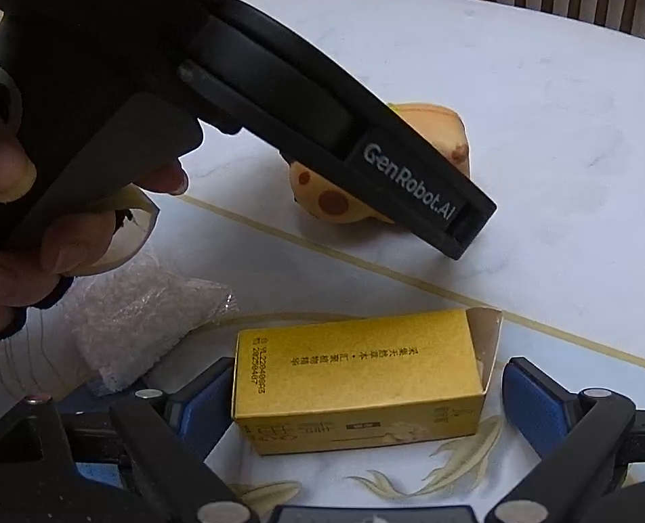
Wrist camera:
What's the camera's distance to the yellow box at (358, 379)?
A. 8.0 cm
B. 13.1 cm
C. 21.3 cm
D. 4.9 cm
B
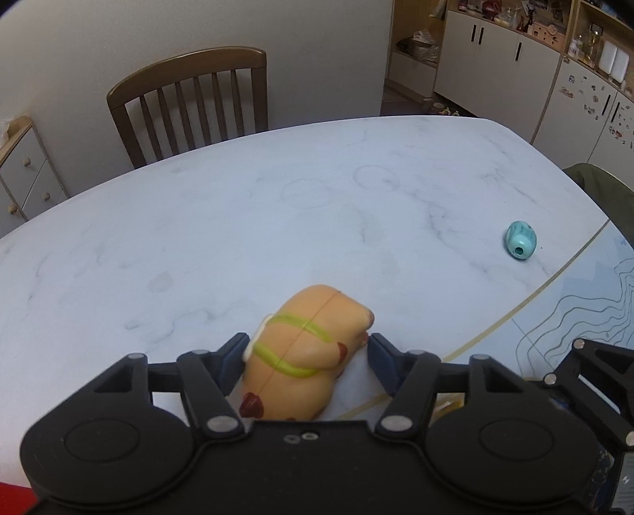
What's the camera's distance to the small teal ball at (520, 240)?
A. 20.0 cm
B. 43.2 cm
A
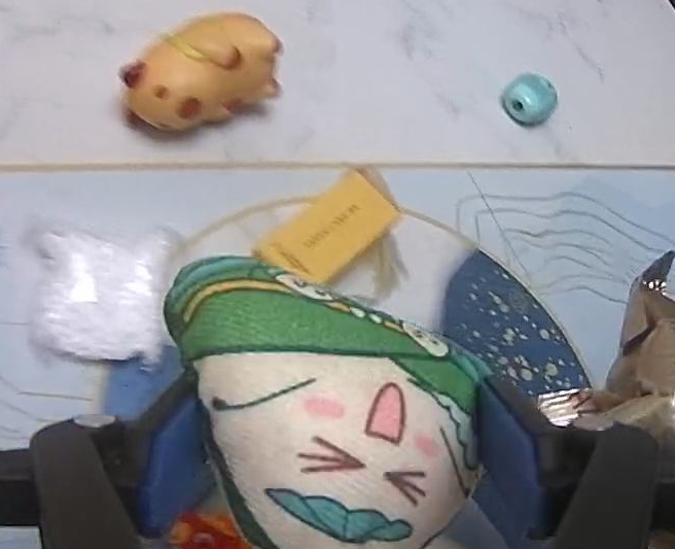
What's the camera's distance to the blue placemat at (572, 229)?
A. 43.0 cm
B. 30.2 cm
A
